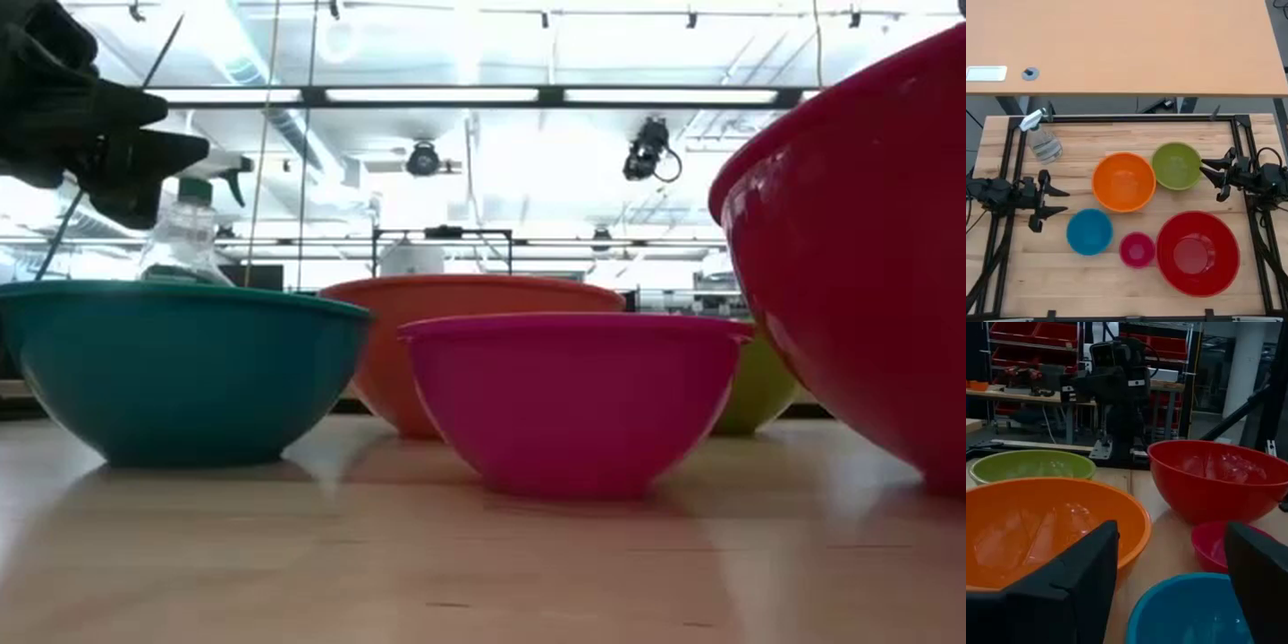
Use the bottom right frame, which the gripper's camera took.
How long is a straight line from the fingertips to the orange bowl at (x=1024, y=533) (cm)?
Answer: 31.0 cm
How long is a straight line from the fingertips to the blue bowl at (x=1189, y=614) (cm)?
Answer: 19.1 cm
